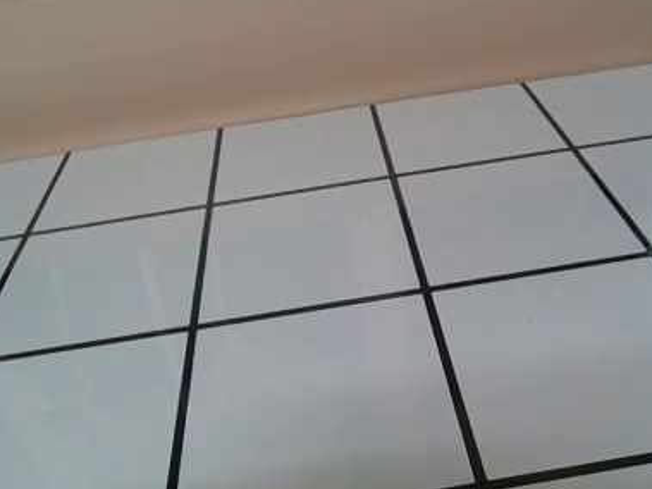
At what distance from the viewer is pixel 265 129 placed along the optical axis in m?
0.447

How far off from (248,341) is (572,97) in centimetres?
27.3

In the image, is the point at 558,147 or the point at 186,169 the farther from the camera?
the point at 186,169

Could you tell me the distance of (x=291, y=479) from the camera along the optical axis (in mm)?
220

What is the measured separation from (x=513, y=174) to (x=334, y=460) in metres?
0.199

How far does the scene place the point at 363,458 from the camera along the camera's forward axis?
0.222 meters

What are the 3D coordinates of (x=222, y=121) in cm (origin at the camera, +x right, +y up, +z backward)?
(-7.1, 8.5, -48.7)

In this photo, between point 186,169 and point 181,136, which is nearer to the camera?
point 186,169

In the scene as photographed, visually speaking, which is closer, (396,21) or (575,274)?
(575,274)

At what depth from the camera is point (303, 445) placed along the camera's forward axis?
0.231m

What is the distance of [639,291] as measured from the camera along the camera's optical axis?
0.269 meters

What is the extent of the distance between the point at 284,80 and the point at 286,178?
0.113 m

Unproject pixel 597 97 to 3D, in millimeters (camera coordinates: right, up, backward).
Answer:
(171, 92, -422)

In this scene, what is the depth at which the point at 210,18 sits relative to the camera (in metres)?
0.453

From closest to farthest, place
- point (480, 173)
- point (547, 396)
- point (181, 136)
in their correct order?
point (547, 396), point (480, 173), point (181, 136)

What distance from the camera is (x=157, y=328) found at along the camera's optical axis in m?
0.296

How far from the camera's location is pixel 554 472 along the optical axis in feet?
0.677

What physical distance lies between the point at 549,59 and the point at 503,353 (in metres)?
0.295

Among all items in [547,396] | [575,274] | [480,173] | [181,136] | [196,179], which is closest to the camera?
[547,396]

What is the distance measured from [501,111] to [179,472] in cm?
29.7

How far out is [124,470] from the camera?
23.4 centimetres

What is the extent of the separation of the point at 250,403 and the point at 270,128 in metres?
0.239

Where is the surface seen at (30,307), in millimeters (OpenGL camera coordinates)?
(-137, -30, -324)
